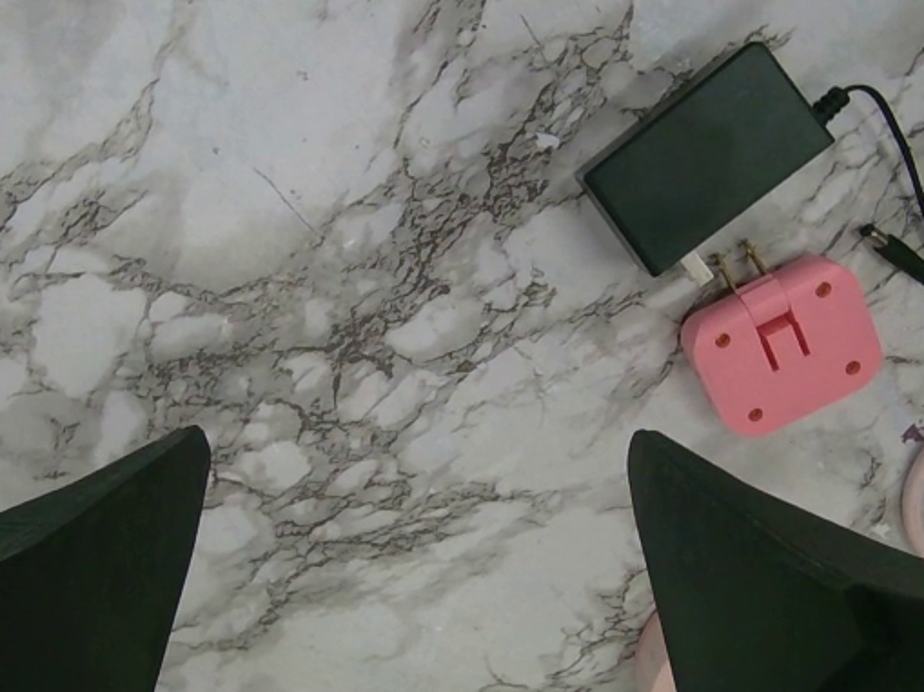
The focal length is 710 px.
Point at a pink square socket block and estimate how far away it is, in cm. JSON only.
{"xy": [788, 346], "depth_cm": 26.7}
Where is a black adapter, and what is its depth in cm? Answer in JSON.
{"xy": [730, 135], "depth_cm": 23.4}
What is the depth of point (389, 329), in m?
0.289
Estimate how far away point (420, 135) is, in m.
0.267
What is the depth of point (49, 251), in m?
0.284
